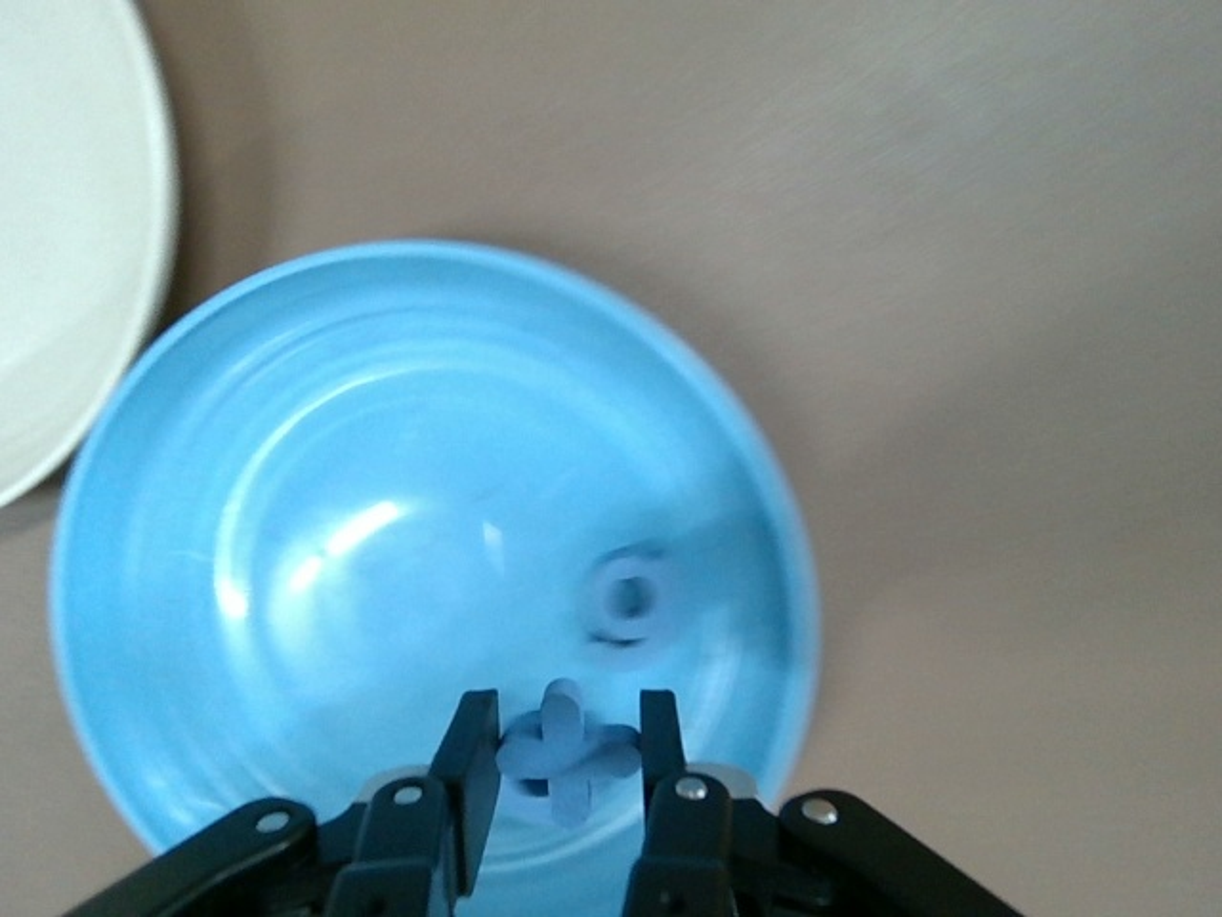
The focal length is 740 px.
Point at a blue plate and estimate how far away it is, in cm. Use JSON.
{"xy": [287, 574], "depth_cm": 21.6}
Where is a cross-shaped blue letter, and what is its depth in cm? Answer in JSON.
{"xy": [571, 747], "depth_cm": 16.0}
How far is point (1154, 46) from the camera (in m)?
0.184
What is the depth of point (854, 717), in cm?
21.3
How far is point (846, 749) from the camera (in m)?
0.215
